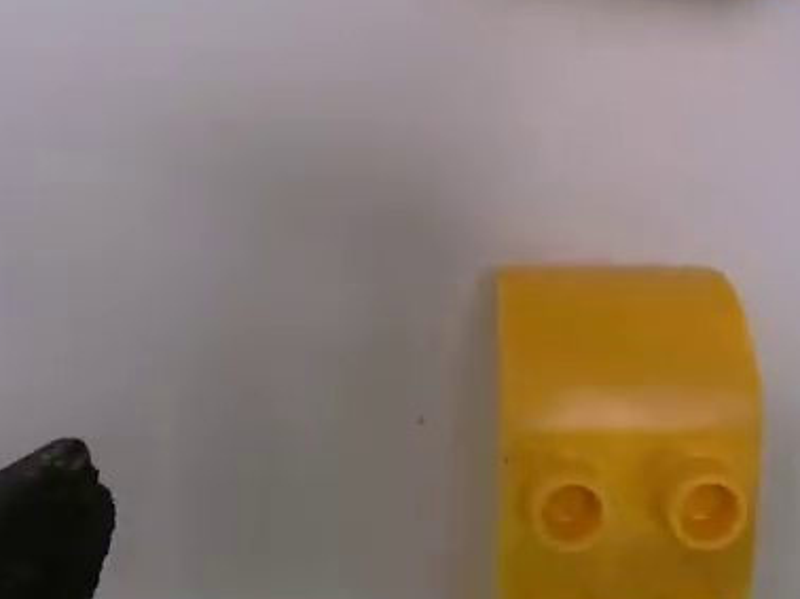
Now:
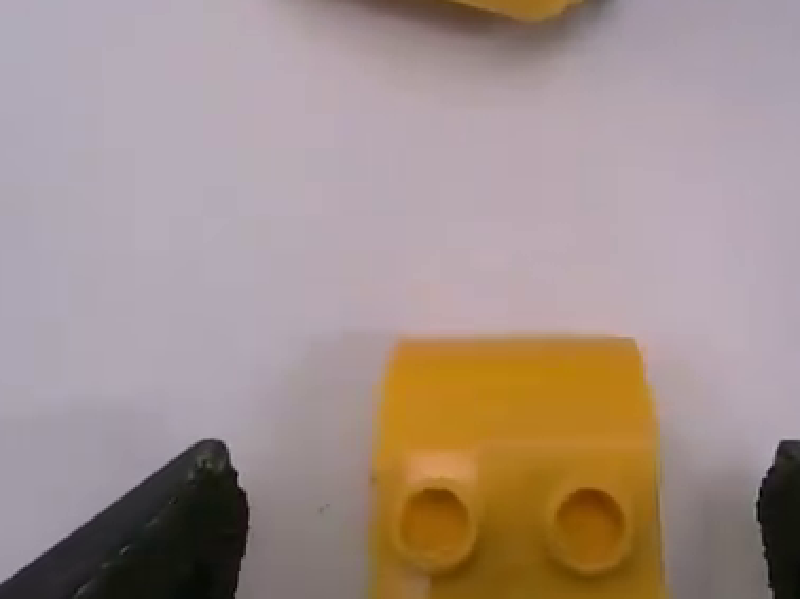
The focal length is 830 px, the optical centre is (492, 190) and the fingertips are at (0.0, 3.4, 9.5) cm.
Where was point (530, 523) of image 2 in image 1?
[653, 500]
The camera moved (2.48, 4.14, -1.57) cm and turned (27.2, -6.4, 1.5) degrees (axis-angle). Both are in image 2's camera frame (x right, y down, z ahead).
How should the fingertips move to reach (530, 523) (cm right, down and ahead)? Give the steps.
Same point in image 1: (653, 500)
Lens distortion: small
Corrected for the turn = (653, 500) rotated by (-27.2, 6.4, -1.5) degrees = (858, 1121)
Shift in y = 1121 − 523 = 598 px
Pixels from centre = 1121 − 190 = 931 px
Depth = (focal length × move down − pixels from centre × move ahead) / shift = (830 × 4.14 − 931 × (-1.57)) / 598 = (3436.2 − (-1461.67)) / 598 = 4897.87 / 598 = 8.2 cm
Right of the camera = (x − centre x) × depth / focal length = (530 − 492) × 8.2 / 830 = 0.4 cm
Down from the camera = (y − centre y) × depth / focal length = (523 − 190) × 8.2 / 830 = 3.3 cm
Offset = (right, down, depth) − fingertips = (0.4, 3.3, 8.2) − (0.0, 3.4, 9.5) = (0.4, -0.1, -1.3) cm
Would the fingertips close on that exact spot? yes
